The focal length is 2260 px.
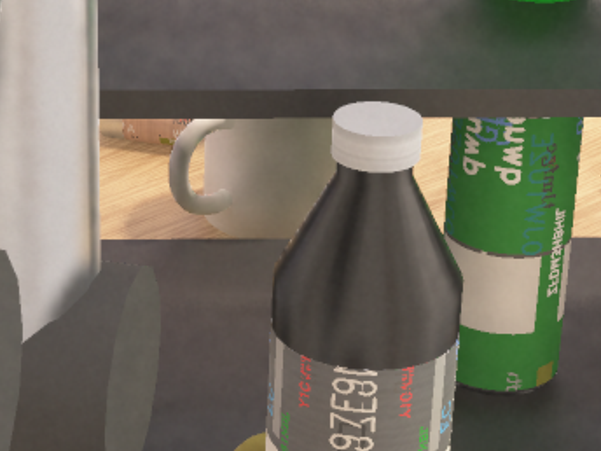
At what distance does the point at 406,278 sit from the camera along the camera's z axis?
75.7cm

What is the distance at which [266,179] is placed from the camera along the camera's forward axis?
1094 millimetres

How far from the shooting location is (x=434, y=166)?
1201 mm

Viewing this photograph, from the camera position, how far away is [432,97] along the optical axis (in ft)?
2.74

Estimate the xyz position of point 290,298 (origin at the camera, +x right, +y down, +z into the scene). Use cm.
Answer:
(-0.3, 2.5, 76.6)

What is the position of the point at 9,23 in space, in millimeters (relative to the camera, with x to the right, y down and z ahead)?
(-75, -52, 579)

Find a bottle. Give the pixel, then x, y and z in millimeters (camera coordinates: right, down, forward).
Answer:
(366,373), at (22, 50, 762)

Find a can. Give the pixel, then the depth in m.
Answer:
(511,245), 0.925 m

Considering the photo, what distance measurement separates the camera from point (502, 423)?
36.99 inches

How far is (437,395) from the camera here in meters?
0.78

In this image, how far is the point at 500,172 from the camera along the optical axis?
2.994 ft

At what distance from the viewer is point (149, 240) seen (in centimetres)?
108.1
